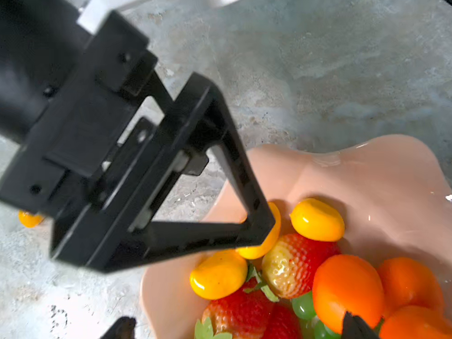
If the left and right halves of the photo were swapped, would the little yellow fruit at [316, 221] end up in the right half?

No

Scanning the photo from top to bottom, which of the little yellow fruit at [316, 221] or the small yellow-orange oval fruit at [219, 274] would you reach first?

The little yellow fruit

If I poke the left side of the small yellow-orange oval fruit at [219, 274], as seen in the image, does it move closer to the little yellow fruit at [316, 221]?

Yes

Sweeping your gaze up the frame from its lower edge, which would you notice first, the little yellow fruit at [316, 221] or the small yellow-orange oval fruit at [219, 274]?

The small yellow-orange oval fruit

